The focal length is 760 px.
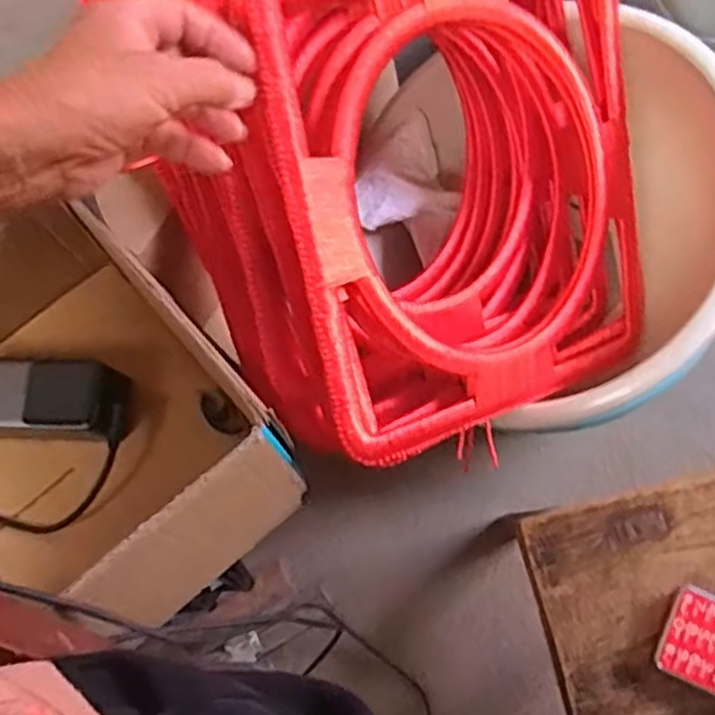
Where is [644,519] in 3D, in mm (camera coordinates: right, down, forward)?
(188, 106, 481)

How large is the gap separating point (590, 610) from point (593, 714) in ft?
0.203

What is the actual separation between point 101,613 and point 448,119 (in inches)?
22.28

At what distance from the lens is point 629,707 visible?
44.3 cm

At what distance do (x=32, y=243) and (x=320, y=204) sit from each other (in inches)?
9.86

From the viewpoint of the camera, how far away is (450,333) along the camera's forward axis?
63.1 centimetres

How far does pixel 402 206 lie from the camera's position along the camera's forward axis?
2.363 feet

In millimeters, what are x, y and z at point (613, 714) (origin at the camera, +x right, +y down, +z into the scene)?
(156, 218, 443)

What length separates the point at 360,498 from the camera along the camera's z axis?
80.9 cm

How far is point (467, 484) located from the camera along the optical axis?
801mm

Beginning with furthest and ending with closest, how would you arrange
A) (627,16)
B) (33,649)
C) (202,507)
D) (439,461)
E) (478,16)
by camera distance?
1. (439,461)
2. (627,16)
3. (478,16)
4. (202,507)
5. (33,649)

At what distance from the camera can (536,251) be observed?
26.91 inches

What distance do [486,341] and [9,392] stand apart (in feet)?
1.220

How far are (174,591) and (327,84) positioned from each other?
35.9 cm

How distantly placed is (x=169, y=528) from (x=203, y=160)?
212 millimetres

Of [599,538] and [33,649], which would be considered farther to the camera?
[599,538]

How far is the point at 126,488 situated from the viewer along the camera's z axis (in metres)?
0.622

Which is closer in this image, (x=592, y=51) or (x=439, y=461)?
(x=592, y=51)

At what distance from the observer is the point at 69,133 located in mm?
353

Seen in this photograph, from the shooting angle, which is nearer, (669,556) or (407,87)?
(669,556)

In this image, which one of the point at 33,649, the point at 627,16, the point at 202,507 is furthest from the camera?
the point at 627,16

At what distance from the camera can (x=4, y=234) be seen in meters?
0.595

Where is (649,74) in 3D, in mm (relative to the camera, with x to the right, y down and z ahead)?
(284, -274, 741)
